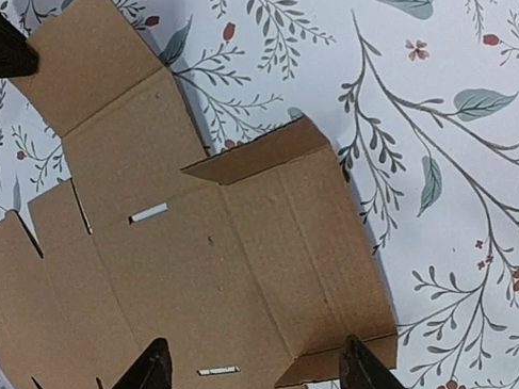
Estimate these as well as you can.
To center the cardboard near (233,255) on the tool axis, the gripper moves 1.0 cm left and 3.3 cm down.
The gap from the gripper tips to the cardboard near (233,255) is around 9.4 cm.
